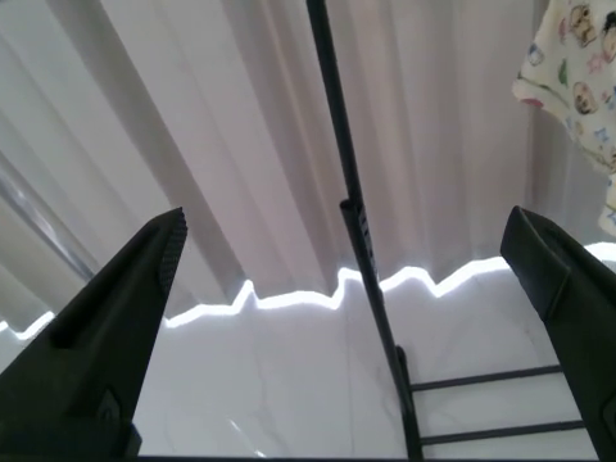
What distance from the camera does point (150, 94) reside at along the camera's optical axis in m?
0.98

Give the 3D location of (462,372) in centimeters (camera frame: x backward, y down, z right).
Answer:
(-110.2, 38.1, 41.4)

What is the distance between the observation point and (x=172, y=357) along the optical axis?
4.504 ft

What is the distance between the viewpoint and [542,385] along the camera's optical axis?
1026mm

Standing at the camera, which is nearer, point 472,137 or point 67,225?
point 472,137

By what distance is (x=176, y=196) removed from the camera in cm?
118.4

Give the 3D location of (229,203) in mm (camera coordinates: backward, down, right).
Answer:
(-1202, -78, -229)

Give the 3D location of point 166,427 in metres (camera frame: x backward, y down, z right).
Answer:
(-1.208, 0.579, -0.417)

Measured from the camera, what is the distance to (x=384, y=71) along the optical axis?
3.145 ft

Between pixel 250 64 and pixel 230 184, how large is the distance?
0.34 m

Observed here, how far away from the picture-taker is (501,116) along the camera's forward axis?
1.01 meters

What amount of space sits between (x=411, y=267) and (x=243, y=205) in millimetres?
575

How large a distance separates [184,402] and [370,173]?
0.88 m

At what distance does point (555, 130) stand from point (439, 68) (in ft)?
1.14

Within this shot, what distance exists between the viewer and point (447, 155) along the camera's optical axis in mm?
1093

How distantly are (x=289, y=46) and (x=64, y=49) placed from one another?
49.2 centimetres

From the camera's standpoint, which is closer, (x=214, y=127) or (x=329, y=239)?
(x=214, y=127)

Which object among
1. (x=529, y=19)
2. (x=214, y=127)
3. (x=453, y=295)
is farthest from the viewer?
(x=453, y=295)

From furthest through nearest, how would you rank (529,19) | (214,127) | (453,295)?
(453,295) > (214,127) > (529,19)

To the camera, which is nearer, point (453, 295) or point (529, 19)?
point (529, 19)

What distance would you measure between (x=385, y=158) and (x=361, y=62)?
0.27 meters

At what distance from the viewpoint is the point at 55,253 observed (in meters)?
1.39

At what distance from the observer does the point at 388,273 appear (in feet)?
4.48
